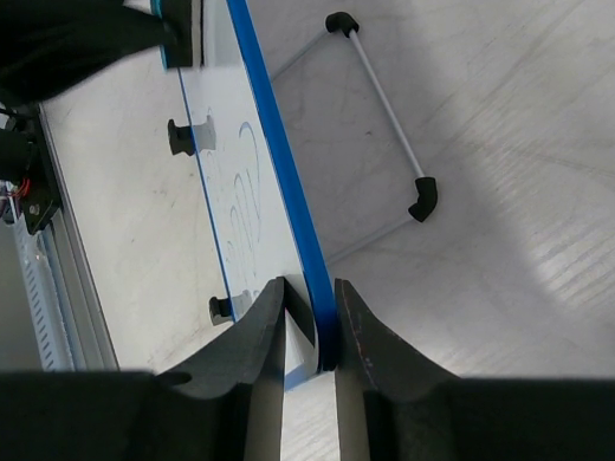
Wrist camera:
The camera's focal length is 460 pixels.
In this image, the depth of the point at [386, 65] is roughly 288mm.
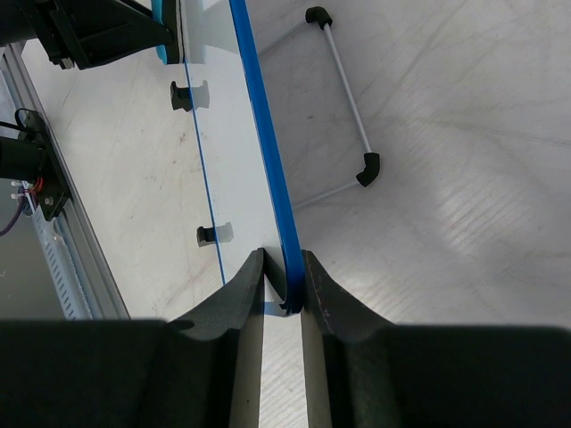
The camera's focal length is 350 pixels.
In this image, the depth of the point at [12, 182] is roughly 611mm.
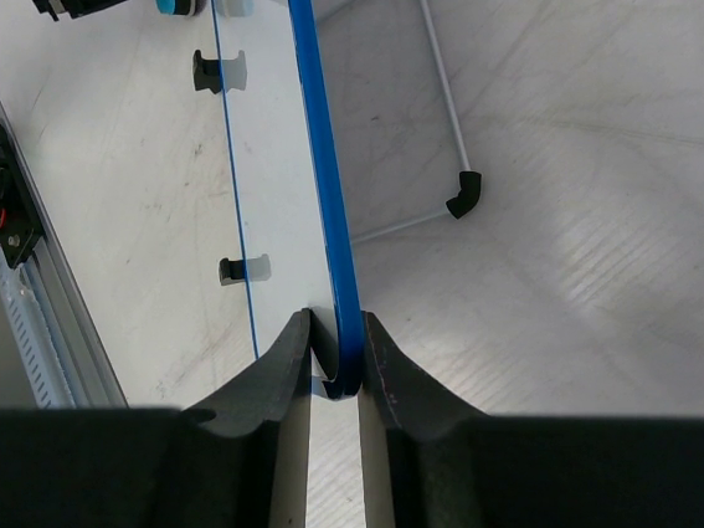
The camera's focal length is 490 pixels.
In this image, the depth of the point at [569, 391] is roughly 231mm.
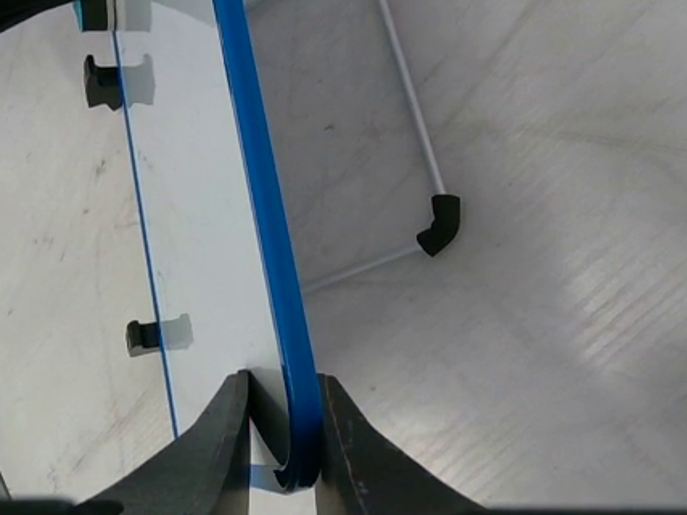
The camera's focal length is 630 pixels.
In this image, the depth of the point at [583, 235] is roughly 242mm.
